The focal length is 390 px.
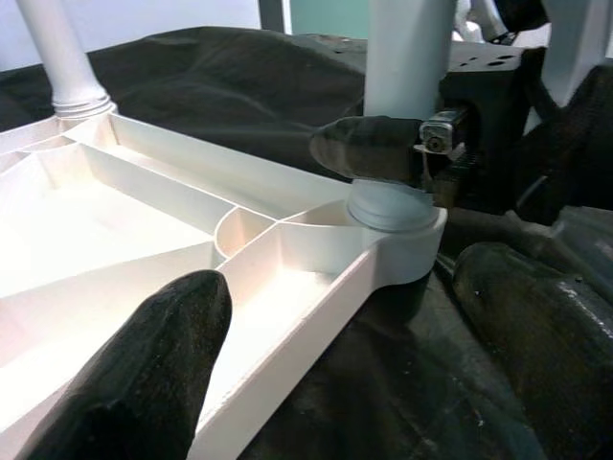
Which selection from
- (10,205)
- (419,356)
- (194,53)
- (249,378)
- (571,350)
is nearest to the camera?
(571,350)

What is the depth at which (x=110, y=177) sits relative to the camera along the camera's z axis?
11.00 inches

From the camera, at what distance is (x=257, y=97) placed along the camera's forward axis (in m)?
0.406

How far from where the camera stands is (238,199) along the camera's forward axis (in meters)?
0.262

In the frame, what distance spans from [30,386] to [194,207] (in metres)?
0.117

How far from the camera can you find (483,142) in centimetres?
13.7

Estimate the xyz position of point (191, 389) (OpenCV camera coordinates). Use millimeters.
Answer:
(-23, 31, 74)

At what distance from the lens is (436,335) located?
17.6cm

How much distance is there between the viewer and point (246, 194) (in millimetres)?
257

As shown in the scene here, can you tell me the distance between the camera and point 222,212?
0.215m

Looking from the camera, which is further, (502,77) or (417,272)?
(417,272)

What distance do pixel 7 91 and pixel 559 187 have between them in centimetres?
53.5

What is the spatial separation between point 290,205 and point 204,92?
0.250 metres

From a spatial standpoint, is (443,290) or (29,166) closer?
(443,290)

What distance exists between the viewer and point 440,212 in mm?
193

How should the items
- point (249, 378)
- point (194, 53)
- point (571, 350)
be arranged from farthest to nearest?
1. point (194, 53)
2. point (249, 378)
3. point (571, 350)

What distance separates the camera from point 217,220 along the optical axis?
0.222 meters

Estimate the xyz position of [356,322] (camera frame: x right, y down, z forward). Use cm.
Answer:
(2.2, 4.4, 18.4)

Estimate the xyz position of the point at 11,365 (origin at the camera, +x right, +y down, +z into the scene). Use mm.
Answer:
(-122, 56, 156)

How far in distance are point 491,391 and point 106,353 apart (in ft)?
0.478

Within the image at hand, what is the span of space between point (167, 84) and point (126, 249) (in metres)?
0.288

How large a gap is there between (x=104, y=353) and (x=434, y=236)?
15.7cm

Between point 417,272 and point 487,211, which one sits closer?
point 487,211
